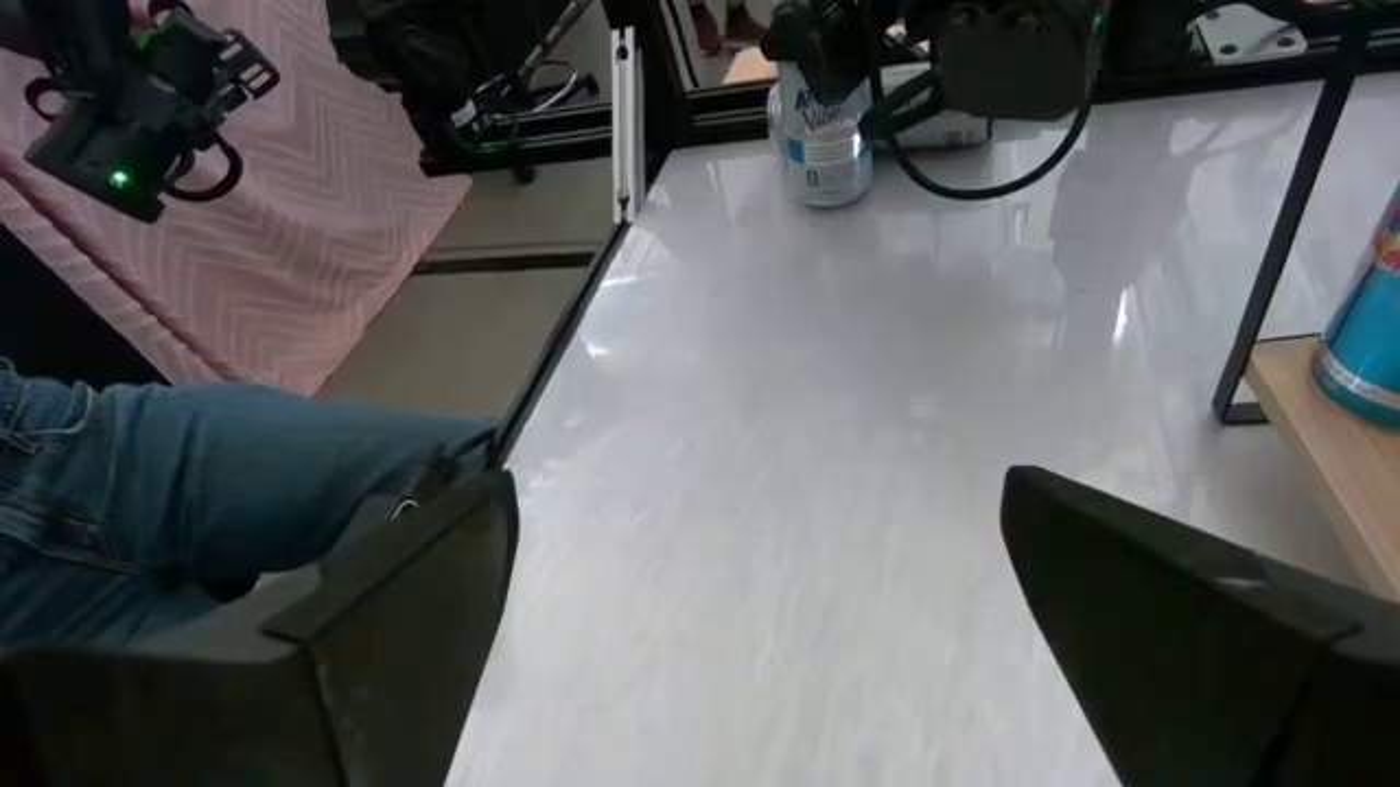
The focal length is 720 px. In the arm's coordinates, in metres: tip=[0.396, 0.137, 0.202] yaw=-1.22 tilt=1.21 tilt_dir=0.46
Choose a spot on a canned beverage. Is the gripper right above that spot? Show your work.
Canned beverage: pixel (1359, 353)
Spot straight below the gripper: below the picture
Offset right in the picture ≈ 0.191 m
Offset up in the picture ≈ 0.121 m
Picture right, in the arm's axes = (cos(yaw), sin(yaw)) = (cos(-1.22), sin(-1.22)) = (0.344, -0.939)
Picture up, in the arm's axes = (-sin(yaw), cos(yaw)) = (0.939, 0.344)
Move = offset right × picture right + offset up × picture up = 0.191 × (0.344, -0.939) + 0.121 × (0.939, 0.344) = (0.179, -0.138) m
Target = tip + move = (0.396, 0.137) + (0.179, -0.138) = (0.575, -0.001) m
Distance to move = √(0.179² + (-0.138)²) = 0.226 m
Lined up (within 0.02 m)? 0.226 ≥ 0.02, so no
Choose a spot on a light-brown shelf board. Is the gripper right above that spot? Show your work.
Light-brown shelf board: pixel (1348, 449)
Spot straight below the gripper: below the picture
Offset right in the picture ≈ 0.185 m
Offset up in the picture ≈ 0.103 m
Picture right, in the arm's axes = (cos(yaw), sin(yaw)) = (cos(-1.22), sin(-1.22)) = (0.344, -0.939)
Picture up, in the arm's axes = (-sin(yaw), cos(yaw)) = (0.939, 0.344)
Move = offset right × picture right + offset up × picture up = 0.185 × (0.344, -0.939) + 0.103 × (0.939, 0.344) = (0.160, -0.138) m
Target = tip + move = (0.396, 0.137) + (0.160, -0.138) = (0.556, -0.001) m
Distance to move = √(0.160² + (-0.138)²) = 0.211 m
Lined up (within 0.02 m)? 0.211 ≥ 0.02, so no
